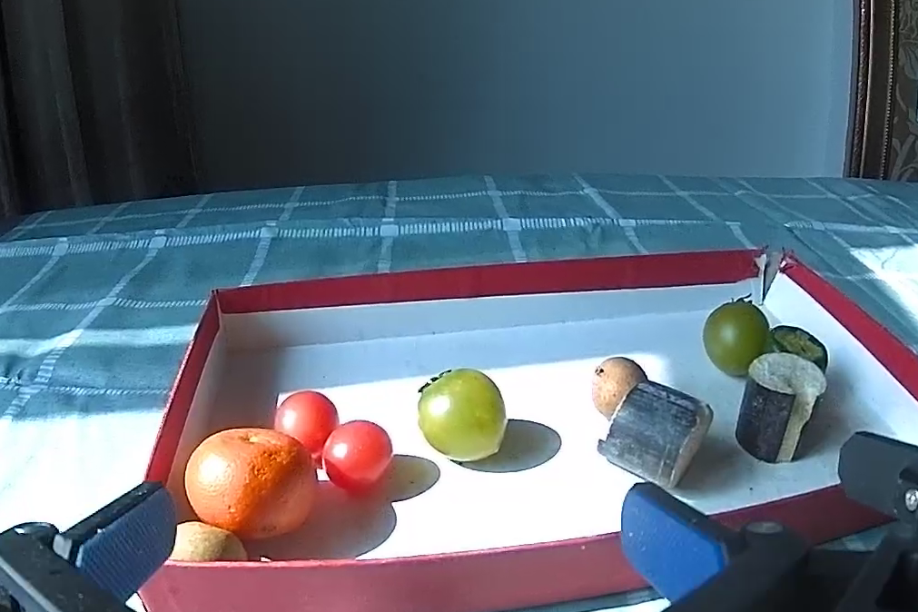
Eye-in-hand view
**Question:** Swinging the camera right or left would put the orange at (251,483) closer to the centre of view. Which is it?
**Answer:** Left

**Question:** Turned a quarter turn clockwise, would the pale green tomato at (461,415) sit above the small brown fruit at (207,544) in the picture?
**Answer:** No

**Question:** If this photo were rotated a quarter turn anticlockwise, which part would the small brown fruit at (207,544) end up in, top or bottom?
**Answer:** Bottom

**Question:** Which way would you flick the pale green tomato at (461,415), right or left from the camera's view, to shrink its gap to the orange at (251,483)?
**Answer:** Left

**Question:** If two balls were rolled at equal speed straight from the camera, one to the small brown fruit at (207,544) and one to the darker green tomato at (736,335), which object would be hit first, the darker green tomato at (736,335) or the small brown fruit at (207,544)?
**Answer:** The small brown fruit

